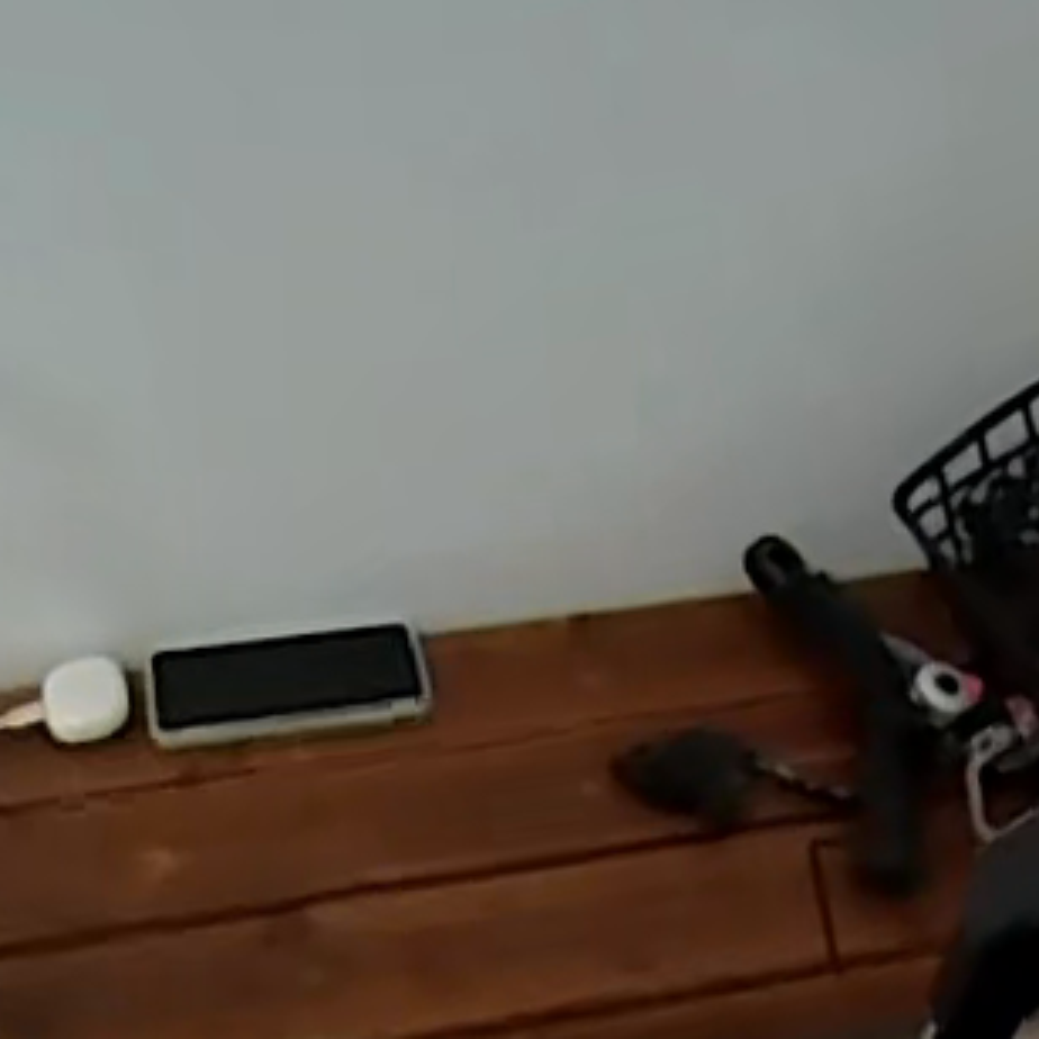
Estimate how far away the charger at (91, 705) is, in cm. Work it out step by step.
Edge pixels: (40, 700), (131, 700)
Actual size ≈ 5.4 cm
Size in pixels = 131 - 40 = 91 px
Focal length ≈ 1890 px
Depth = focal length * actual size / size in pixels = 1890 * 5.4 / 91 = 112.2 cm
